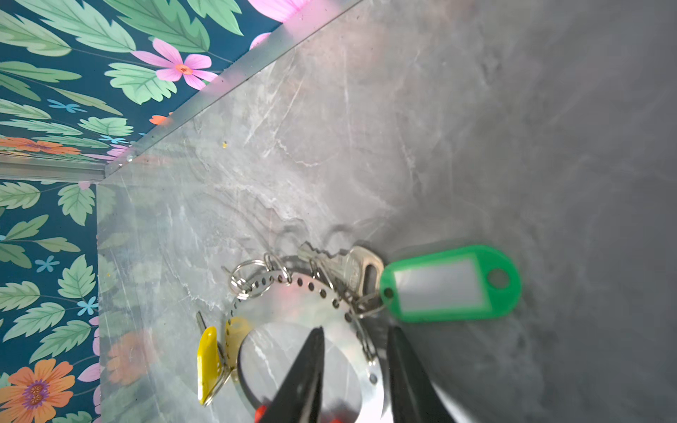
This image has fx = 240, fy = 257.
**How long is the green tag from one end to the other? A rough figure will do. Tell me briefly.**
close to 5 centimetres

